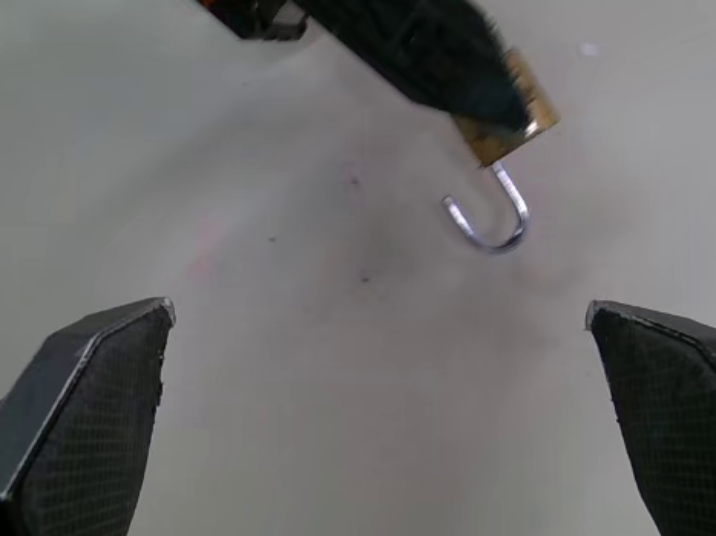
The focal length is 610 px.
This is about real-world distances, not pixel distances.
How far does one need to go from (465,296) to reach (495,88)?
0.058 metres

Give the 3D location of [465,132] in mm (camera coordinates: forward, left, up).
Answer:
(164, -29, 36)

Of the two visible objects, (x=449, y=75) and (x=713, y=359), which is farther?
(x=449, y=75)

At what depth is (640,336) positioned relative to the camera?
90mm

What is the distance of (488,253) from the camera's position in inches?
7.01

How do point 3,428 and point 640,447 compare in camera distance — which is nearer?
point 3,428

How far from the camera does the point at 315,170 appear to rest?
197 millimetres

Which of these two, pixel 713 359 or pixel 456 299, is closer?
pixel 713 359

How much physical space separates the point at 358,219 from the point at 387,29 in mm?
61

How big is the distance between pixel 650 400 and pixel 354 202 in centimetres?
12.1

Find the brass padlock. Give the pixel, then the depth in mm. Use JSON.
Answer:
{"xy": [535, 109], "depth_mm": 158}

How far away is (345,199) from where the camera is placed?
194 millimetres

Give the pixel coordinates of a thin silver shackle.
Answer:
[515, 199]

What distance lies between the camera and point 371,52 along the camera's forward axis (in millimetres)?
152

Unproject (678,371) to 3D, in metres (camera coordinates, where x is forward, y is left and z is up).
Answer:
(0.079, -0.041, -0.013)

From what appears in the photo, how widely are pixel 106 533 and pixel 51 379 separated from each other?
0.021m

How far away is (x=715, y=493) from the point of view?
71 millimetres

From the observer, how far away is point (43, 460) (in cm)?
5.9

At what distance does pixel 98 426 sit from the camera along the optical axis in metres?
0.070
